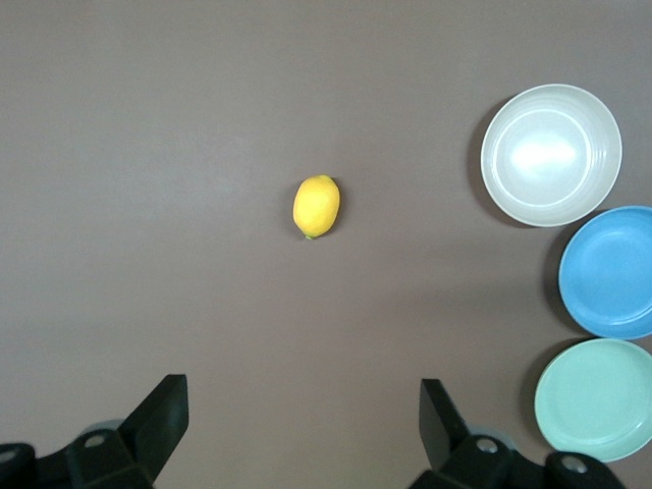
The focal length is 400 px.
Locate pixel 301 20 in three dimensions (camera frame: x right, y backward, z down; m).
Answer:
(-0.040, -0.563, -0.327)

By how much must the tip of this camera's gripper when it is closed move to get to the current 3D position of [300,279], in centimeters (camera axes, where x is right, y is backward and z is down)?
(-3.4, -44.2, -1.5)

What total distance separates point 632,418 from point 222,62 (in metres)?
0.825

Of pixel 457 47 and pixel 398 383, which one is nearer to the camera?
pixel 457 47

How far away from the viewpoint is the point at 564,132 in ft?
1.854

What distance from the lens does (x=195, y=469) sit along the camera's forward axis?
0.648m

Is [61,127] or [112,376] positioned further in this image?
[112,376]

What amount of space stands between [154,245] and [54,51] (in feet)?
1.035

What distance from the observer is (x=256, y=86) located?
575 millimetres

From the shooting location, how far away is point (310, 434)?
0.636 meters

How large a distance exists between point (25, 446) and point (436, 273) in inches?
21.85

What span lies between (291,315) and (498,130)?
408 mm

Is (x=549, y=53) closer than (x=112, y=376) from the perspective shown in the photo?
Yes

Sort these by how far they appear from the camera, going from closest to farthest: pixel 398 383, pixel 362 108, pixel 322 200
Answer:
pixel 322 200 < pixel 362 108 < pixel 398 383

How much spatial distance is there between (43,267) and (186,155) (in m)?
0.291

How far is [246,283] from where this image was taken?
1.999 feet

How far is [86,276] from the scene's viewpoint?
61.3 cm

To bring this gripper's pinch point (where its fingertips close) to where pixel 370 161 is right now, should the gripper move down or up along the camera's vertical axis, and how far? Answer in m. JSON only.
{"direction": "up", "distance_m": 0.191}

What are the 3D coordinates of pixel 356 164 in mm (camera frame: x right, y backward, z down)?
(40, -585, -125)

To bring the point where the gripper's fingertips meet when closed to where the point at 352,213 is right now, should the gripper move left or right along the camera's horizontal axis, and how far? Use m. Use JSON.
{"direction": "right", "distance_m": 0.046}

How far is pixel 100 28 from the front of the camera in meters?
0.570

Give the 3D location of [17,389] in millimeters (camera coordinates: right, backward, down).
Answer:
(-506, -637, 229)

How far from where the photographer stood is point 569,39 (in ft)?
1.827

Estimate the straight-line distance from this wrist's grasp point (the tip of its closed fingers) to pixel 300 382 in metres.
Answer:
0.487

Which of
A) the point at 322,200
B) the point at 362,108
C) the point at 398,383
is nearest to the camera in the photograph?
the point at 322,200

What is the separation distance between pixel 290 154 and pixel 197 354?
0.345 meters

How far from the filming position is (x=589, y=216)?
586 mm
